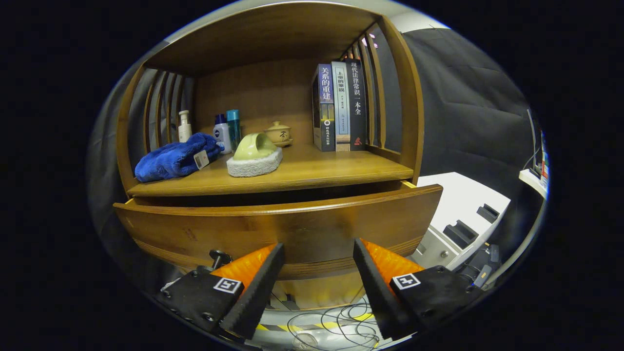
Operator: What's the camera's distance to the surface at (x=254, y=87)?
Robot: roughly 0.440 metres
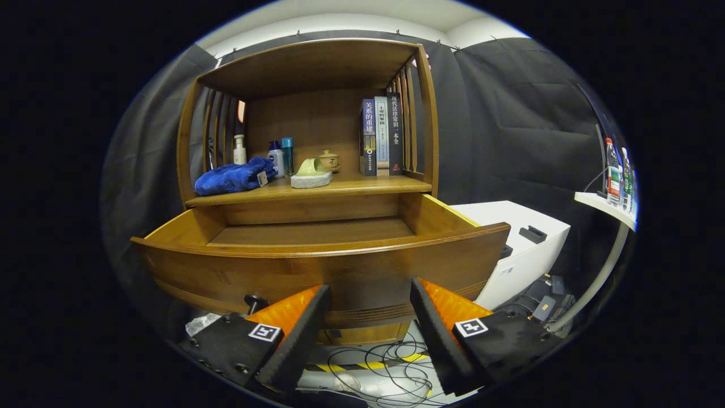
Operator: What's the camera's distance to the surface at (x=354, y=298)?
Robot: roughly 0.138 metres
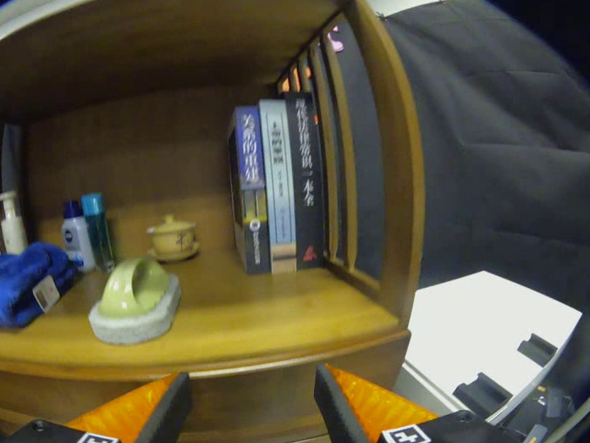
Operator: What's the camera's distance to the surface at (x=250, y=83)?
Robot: roughly 0.521 metres
